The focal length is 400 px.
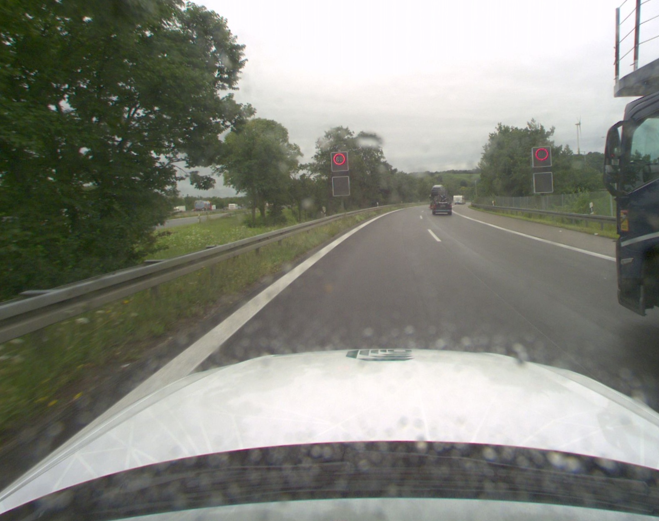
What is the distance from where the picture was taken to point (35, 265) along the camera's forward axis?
817cm

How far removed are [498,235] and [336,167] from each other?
18.9 m

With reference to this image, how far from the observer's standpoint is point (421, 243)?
13945mm

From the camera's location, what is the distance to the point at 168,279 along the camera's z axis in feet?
19.7

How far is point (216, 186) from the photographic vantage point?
485 inches

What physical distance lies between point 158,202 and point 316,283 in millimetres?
5408

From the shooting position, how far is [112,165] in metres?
9.74

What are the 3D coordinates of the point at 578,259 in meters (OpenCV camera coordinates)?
(6.29, 0.00, 9.63)

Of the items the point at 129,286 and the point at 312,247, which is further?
the point at 312,247

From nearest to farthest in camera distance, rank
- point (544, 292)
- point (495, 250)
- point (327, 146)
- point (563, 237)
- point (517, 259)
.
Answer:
point (544, 292) < point (517, 259) < point (495, 250) < point (563, 237) < point (327, 146)

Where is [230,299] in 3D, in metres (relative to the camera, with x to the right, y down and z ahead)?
(-1.51, 0.56, 6.70)

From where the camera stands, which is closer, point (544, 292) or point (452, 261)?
point (544, 292)

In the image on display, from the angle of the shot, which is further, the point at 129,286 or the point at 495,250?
the point at 495,250

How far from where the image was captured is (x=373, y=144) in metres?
63.2

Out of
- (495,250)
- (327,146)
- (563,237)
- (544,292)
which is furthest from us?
(327,146)

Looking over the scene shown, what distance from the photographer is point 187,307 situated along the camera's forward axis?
5854 mm

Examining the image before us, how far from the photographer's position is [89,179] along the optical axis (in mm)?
11912

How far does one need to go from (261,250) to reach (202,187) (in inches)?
129

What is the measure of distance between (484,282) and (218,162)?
784cm

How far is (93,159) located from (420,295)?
348 inches

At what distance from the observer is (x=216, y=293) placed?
6644mm

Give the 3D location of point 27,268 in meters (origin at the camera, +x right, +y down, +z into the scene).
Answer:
(-5.34, 0.08, 7.96)

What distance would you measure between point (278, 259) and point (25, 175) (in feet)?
17.4
